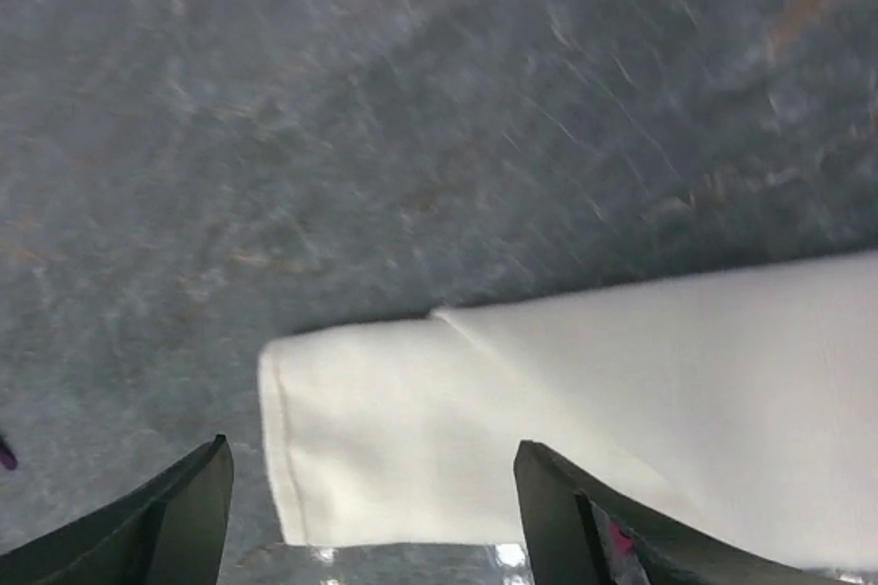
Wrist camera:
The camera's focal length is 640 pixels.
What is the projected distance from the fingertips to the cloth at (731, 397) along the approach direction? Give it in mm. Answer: About 33 millimetres
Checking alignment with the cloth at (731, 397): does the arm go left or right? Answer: Right
